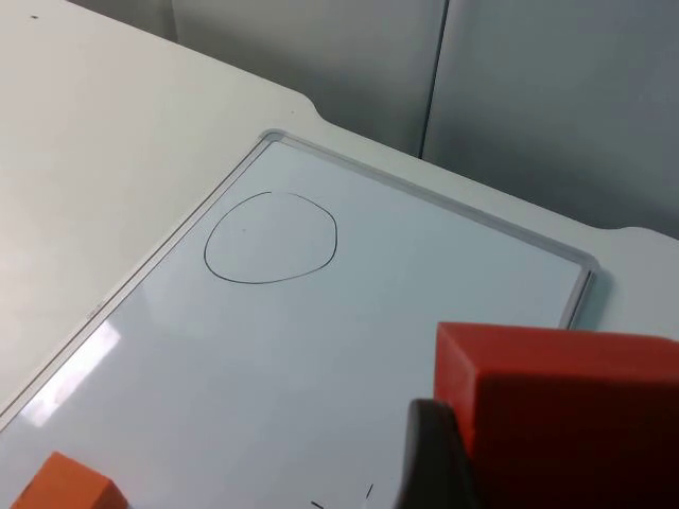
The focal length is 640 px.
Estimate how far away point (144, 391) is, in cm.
54.5
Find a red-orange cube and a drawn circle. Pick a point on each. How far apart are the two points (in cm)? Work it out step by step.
Red-orange cube: at (574, 408), depth ≈ 9.5 cm
Drawn circle: at (270, 238), depth ≈ 65.2 cm
Gap in the image plane ≈ 11.8 cm
Depth gap = 65.2 - 9.5 = 55.7 cm
Straight-line distance = sqrt(gap in the image plane^2 + depth gap^2) = sqrt(11.8^2 + 55.7^2) = 56.9 cm
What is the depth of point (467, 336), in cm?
12.5
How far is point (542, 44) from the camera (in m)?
0.639
